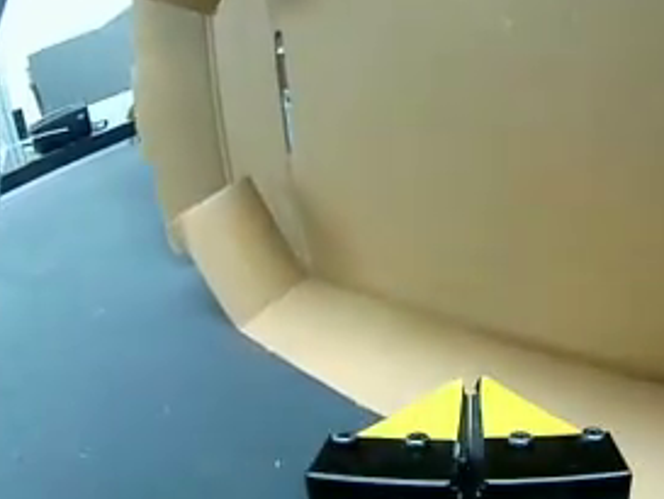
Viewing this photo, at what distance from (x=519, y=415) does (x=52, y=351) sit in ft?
0.605

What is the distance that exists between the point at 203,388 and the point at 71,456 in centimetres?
4.9

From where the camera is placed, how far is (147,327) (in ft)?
0.631

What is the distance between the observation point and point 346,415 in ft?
0.437

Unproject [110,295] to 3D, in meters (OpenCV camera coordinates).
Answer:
(-0.107, 0.023, 0.228)

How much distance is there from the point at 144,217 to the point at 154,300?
0.133 m

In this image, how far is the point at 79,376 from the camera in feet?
0.555

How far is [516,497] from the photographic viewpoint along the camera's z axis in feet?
0.242

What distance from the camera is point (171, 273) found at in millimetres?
238

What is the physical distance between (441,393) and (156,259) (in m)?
0.192

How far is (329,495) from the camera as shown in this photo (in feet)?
0.273

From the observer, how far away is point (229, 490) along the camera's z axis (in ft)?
0.361

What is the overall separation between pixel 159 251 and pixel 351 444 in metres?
0.204

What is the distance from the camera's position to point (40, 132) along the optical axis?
1164 millimetres

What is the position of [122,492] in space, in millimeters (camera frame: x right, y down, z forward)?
(-58, 62, 114)

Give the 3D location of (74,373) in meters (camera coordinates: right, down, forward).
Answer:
(-0.099, 0.046, 0.172)

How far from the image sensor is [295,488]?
0.353ft
